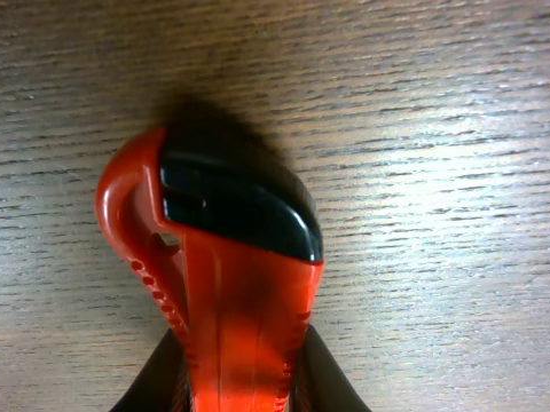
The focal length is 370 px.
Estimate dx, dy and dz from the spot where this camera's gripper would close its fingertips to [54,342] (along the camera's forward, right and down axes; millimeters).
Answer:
(1, -51, 3)

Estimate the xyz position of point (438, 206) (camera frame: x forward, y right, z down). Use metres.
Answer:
(0.078, 0.033, 0.000)

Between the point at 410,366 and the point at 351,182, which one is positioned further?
the point at 410,366

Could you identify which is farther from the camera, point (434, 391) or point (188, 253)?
point (434, 391)

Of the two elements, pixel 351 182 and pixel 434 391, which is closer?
pixel 351 182

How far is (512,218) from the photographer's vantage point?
8.1cm

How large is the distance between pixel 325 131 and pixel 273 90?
0.012 m

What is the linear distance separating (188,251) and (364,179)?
3.6cm

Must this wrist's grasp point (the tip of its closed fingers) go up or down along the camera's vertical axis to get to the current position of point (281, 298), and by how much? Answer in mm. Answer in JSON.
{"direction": "up", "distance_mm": 19}

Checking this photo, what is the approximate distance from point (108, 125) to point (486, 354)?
0.113 m

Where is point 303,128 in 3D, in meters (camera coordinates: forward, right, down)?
(0.067, 0.005, -0.014)

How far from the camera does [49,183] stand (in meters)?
0.069

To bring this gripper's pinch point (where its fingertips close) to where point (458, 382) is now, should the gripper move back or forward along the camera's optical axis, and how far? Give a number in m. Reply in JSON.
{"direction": "forward", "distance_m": 0.020}

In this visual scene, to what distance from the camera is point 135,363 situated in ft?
0.335

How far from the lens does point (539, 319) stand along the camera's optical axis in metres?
0.100

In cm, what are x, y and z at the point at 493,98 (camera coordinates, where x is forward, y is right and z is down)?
(6.7, 3.7, -1.8)

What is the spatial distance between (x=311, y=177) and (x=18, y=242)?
0.212ft

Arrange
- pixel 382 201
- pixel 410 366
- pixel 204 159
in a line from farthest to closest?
pixel 410 366
pixel 382 201
pixel 204 159

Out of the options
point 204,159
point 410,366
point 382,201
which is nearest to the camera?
point 204,159

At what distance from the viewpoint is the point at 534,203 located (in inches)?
3.13

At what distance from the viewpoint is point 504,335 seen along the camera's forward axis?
103 millimetres

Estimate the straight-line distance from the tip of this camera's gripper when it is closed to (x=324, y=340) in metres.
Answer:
0.023

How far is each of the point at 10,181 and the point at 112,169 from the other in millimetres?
28

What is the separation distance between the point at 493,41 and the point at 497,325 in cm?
7.3

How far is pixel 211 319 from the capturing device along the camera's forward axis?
0.219 feet

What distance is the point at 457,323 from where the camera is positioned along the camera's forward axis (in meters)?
0.099

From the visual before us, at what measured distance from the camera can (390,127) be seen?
68 millimetres
